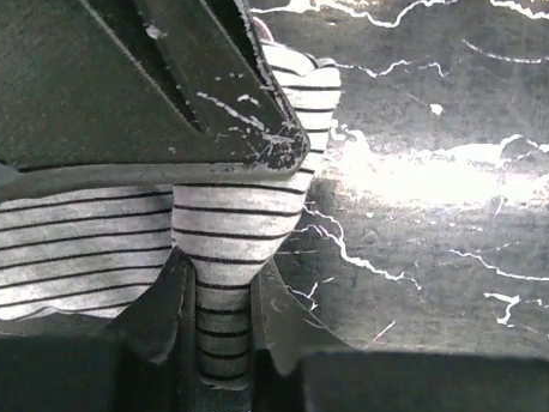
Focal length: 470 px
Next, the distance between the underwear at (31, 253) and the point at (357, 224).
The distance from the underwear at (31, 253) to the point at (357, 224) is 113 millimetres.
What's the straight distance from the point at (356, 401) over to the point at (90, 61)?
The point at (356, 401) and the point at (90, 61) sit about 65 millimetres from each other.
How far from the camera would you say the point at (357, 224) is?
The point at (357, 224) is at a depth of 162 millimetres.
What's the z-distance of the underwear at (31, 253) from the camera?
Judging by eye, the underwear at (31, 253) is 156 millimetres from the camera.
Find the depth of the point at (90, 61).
In camera coordinates, the point at (90, 61) has a depth of 75 millimetres.
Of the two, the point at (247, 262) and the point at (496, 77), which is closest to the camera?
Out of the point at (247, 262) and the point at (496, 77), closest to the camera is the point at (247, 262).
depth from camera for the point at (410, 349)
The z-distance from the camera to the point at (410, 349) is 162 millimetres.
